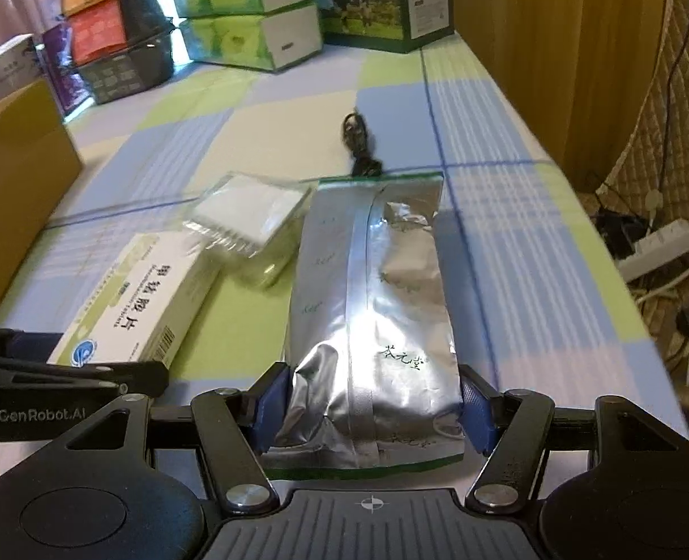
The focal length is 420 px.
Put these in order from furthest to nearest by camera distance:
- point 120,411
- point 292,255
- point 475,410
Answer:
point 292,255 > point 475,410 > point 120,411

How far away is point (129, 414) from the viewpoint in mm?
79

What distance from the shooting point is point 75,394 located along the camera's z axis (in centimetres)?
12.5

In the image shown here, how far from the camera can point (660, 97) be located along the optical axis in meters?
0.544

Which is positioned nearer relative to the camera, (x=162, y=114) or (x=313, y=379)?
(x=313, y=379)

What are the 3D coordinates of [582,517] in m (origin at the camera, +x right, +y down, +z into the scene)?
(0.033, 0.034, 0.046)

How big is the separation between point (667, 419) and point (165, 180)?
42.5 cm

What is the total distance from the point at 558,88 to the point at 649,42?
0.787ft

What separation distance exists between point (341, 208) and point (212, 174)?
0.223 meters

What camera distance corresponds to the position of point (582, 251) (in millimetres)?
234

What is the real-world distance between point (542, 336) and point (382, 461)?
0.403ft

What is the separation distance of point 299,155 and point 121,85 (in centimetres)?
44.5

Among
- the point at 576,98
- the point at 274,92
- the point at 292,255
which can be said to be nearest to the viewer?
the point at 292,255

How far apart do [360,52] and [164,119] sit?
27.9 centimetres

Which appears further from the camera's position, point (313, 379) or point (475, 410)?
point (313, 379)

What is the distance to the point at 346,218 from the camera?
18.0 centimetres

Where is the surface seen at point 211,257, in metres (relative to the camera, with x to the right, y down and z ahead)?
(-0.082, -0.014, 0.252)

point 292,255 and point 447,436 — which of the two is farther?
point 292,255

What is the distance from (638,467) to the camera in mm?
54

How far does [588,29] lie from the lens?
587mm

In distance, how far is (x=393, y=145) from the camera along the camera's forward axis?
0.345m

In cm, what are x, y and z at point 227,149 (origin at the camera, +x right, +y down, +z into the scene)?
(-11.5, -12.7, 39.0)

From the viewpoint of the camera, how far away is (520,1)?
1.859 feet
